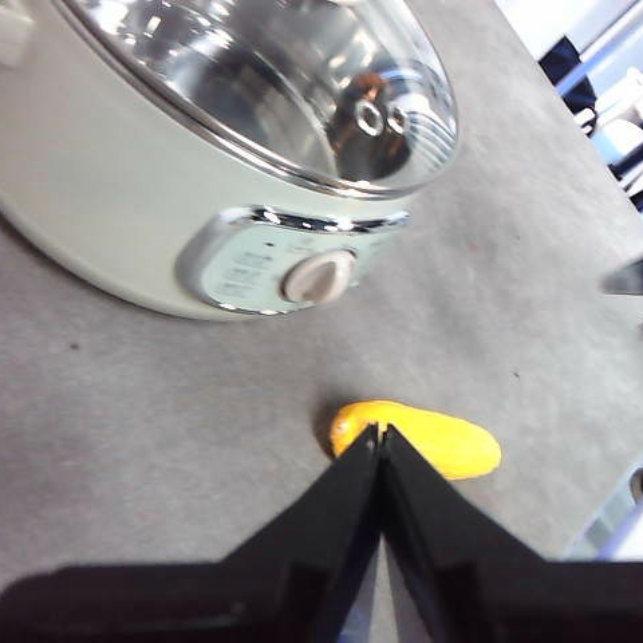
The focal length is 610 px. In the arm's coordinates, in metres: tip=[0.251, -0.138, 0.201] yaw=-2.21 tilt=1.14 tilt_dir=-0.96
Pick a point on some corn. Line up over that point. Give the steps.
Corn: pixel (454, 445)
Spot straight below the gripper: (120, 628)
Error right in the picture ≈ 0.165 m
Error up in the picture ≈ 0.118 m
Picture right, in the arm's axes = (cos(yaw), sin(yaw)) = (cos(-2.21), sin(-2.21)) = (-0.597, -0.803)
Picture up, in the arm's axes = (-sin(yaw), cos(yaw)) = (0.803, -0.597)
Move = error right * picture right + error up * picture up = 0.165 * (-0.597, -0.803) + 0.118 * (0.803, -0.597) = (-0.004, -0.203) m
Target = tip + move = (0.251, -0.138) + (-0.004, -0.203) = (0.247, -0.341) m
Length of the move = sqrt((-0.004)^2 + (-0.203)^2) = 0.203 m
Lined up to begin with (within 0.02 m)? 0.203 >= 0.02, so no
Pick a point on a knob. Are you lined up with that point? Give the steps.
Knob: pixel (318, 280)
Spot straight below the gripper: (120, 628)
Error right in the picture ≈ 0.033 m
Error up in the picture ≈ 0.145 m
Picture right, in the arm's axes = (cos(yaw), sin(yaw)) = (cos(-2.21), sin(-2.21)) = (-0.597, -0.803)
Picture up, in the arm's axes = (-sin(yaw), cos(yaw)) = (0.803, -0.597)
Move = error right * picture right + error up * picture up = 0.033 * (-0.597, -0.803) + 0.145 * (0.803, -0.597) = (0.097, -0.113) m
Target = tip + move = (0.251, -0.138) + (0.097, -0.113) = (0.348, -0.251) m
Length of the move = sqrt(0.097^2 + (-0.113)^2) = 0.149 m
Lined up (within 0.02 m)? 0.149 >= 0.02, so no
